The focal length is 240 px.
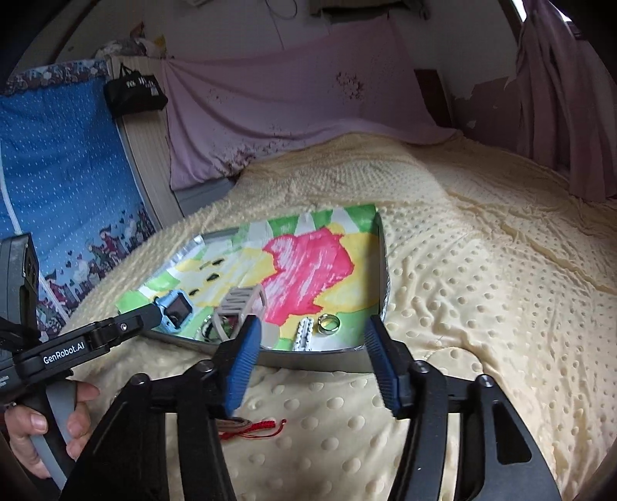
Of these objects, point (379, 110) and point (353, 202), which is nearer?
point (353, 202)

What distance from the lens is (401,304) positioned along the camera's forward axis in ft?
0.705

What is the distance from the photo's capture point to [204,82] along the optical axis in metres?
1.239

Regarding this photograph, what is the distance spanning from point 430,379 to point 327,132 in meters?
1.252

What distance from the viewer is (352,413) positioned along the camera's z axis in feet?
0.434

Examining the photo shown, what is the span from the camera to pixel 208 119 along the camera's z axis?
1.287 m

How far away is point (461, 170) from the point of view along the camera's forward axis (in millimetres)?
685

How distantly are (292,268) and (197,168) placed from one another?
1264 mm

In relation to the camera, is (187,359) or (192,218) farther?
(192,218)

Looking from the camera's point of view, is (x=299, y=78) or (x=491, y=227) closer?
(x=491, y=227)

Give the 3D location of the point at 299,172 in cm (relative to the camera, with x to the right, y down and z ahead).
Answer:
(-4.2, -36.2, 93.9)

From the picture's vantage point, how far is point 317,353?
0.498ft

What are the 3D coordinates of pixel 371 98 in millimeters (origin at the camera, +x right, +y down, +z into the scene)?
(391, -1037, 1224)

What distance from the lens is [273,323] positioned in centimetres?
23.4

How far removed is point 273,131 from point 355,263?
1.242 meters

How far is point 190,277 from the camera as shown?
36.5 centimetres

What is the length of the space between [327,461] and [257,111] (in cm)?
163.8

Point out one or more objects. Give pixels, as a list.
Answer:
- gold ring (328,323)
- brown band (234,424)
- blue patterned cloth (58,185)
